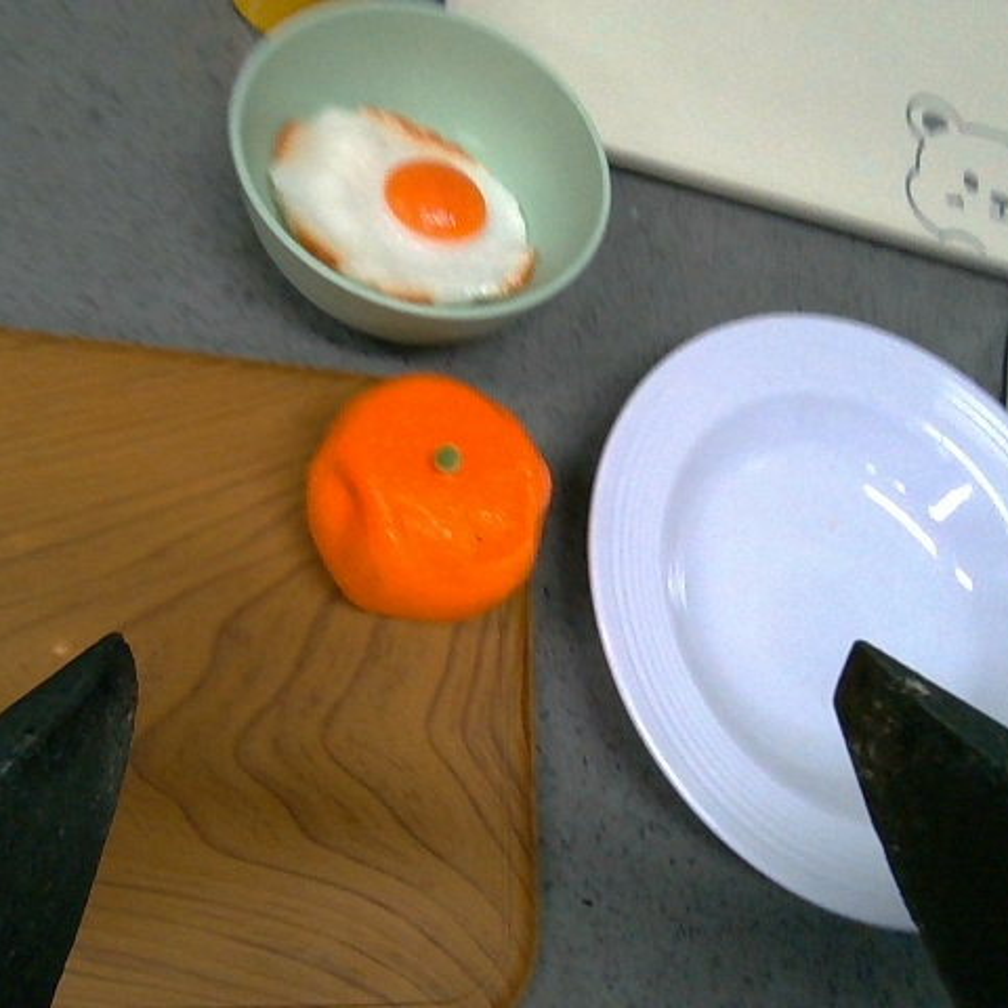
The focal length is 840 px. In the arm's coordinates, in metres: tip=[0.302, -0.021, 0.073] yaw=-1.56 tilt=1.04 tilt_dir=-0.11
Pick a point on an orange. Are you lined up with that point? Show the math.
Orange: pixel (427, 477)
Where the gripper would land if lowered vertically: (313, 847)
Error right in the picture ≈ 0.017 m
Error up in the picture ≈ 0.086 m
Picture right, in the arm's axes = (cos(yaw), sin(yaw)) = (cos(-1.56), sin(-1.56)) = (0.011, -1.000)
Picture up, in the arm's axes = (-sin(yaw), cos(yaw)) = (1.000, 0.011)
Move = error right · picture right + error up · picture up = 0.017 · (0.011, -1.000) + 0.086 · (1.000, 0.011) = (0.086, -0.016) m
New position = tip + move = (0.302, -0.021) + (0.086, -0.016) = (0.388, -0.037) m
Distance to move = √(0.086² + (-0.016)²) = 0.087 m
Lined up (within 0.02 m)? 0.087 ≥ 0.02, so no
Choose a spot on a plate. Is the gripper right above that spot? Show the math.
Plate: pixel (809, 488)
Where the gripper would land if lowered vertically: (313, 847)
Error right in the picture ≈ 0.192 m
Error up in the picture ≈ 0.141 m
Picture right, in the arm's axes = (cos(yaw), sin(yaw)) = (cos(-1.56), sin(-1.56)) = (0.011, -1.000)
Picture up, in the arm's axes = (-sin(yaw), cos(yaw)) = (1.000, 0.011)
Move = error right · picture right + error up · picture up = 0.192 · (0.011, -1.000) + 0.141 · (1.000, 0.011) = (0.143, -0.190) m
New position = tip + move = (0.302, -0.021) + (0.143, -0.190) = (0.445, -0.211) m
Distance to move = √(0.143² + (-0.190)²) = 0.238 m
Lined up (within 0.02 m)? 0.238 ≥ 0.02, so no
